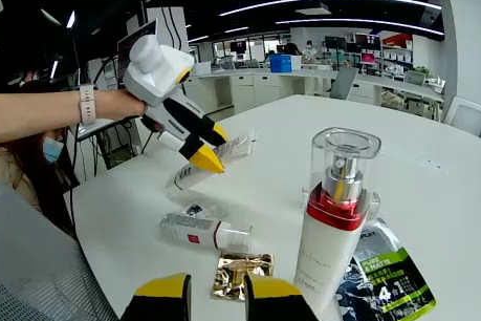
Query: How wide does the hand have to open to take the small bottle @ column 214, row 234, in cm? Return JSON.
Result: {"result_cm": 3.4}
